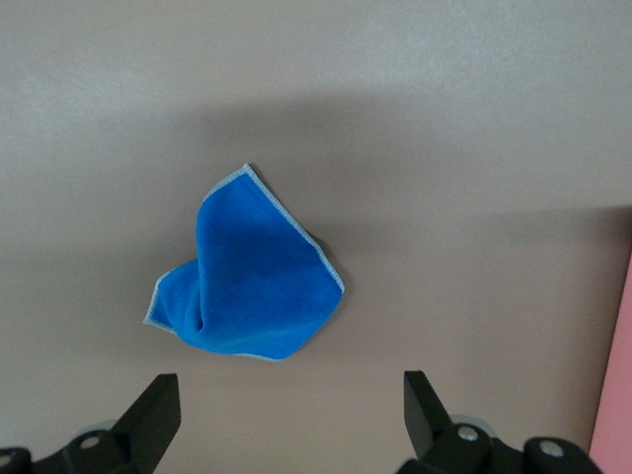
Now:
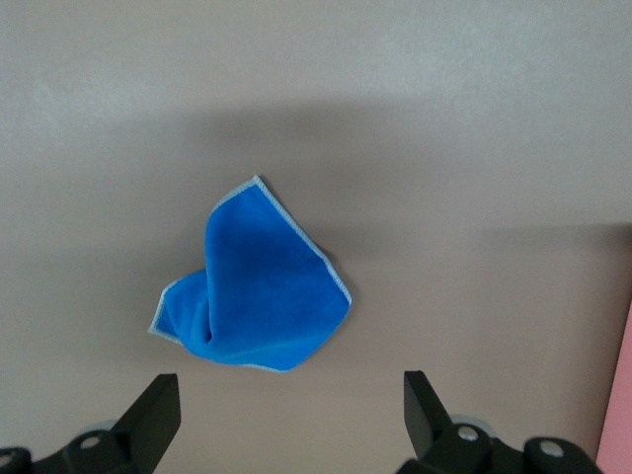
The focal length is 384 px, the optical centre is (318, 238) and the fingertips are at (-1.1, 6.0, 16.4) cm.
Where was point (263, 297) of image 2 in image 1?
[254, 285]
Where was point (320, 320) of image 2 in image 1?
[312, 308]
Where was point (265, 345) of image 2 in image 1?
[257, 333]
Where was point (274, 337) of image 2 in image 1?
[265, 325]
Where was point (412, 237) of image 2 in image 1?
[404, 224]
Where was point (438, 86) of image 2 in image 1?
[427, 70]
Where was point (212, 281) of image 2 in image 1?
[204, 270]
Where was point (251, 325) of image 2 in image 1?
[242, 313]
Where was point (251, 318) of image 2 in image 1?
[242, 306]
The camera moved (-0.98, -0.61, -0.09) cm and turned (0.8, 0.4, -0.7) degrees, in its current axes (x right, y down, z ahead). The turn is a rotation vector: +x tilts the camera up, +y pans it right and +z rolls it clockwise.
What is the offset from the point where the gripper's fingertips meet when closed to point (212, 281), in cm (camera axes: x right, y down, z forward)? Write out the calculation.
In image 1: (204, 270)
Lens distortion: small, but there's too little parallax to triangulate reliably
Depth ≈ 32.1 cm
Right of the camera = (x − centre x) × depth ÷ focal length = (212 − 318) × 32.1 ÷ 384 = -8.9 cm
Down from the camera = (y − centre y) × depth ÷ focal length = (281 − 238) × 32.1 ÷ 384 = 3.6 cm
From the fingertips = (right, down, depth) − fingertips = (-8.9, 3.6, 32.1) − (-1.1, 6.0, 16.4) = (-7.8, -2.4, 15.7) cm
Is that point where the fingertips would close? no
